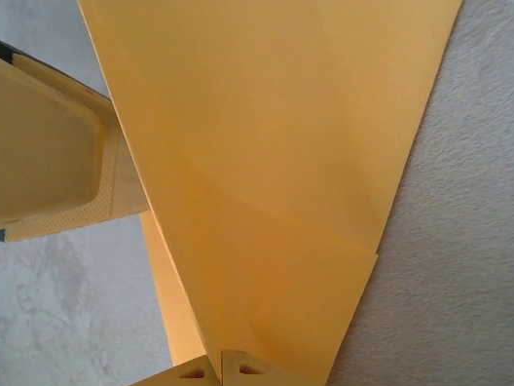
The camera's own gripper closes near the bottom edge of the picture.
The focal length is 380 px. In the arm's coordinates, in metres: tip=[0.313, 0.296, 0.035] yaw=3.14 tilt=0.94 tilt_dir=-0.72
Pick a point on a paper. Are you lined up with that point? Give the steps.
Paper: at (270, 114)
Spot straight below the gripper: (267, 359)
Gap right in the image ≈ 0.002 m
Gap up in the image ≈ 0.068 m
Image right, in the arm's axes = (cos(yaw), sin(yaw)) = (cos(3.14), sin(3.14)) = (-1.000, 0.002)
Image up, in the arm's axes = (-sin(yaw), cos(yaw)) = (-0.002, -1.000)
Move = gap right × image right + gap up × image up = 0.002 × (-1.000, 0.002) + 0.068 × (-0.002, -1.000) = (-0.002, -0.068) m
New position = tip + move = (0.313, 0.296) + (-0.002, -0.068) = (0.311, 0.228) m
Length of the move = √((-0.002)² + (-0.068)²) = 0.068 m
Lined up (within 0.02 m)? 0.068 ≥ 0.02, so no
